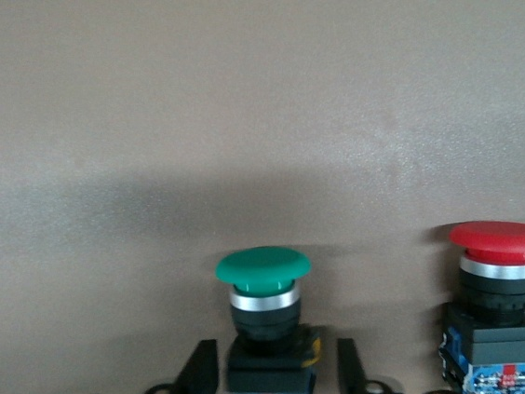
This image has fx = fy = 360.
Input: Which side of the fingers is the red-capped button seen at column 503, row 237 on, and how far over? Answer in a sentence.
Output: The horizontal offset in the image from the tool tip to the red-capped button seen at column 503, row 237 is 3.5 inches right.
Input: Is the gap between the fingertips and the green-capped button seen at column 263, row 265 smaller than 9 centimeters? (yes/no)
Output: Yes.
